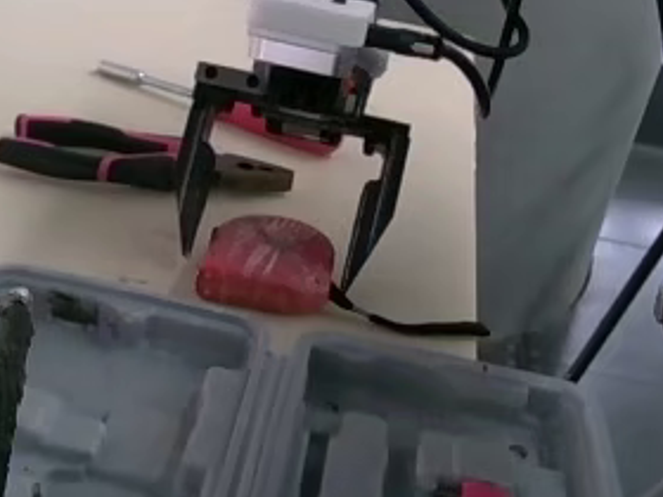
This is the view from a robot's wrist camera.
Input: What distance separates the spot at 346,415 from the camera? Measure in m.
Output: 0.333 m.
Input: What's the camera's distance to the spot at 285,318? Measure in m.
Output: 0.404 m.
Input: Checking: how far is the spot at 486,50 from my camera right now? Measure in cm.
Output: 44.4 cm.
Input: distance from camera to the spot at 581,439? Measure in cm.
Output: 33.2 cm.
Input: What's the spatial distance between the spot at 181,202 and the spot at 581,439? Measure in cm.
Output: 19.6 cm.
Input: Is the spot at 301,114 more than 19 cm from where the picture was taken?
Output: Yes.
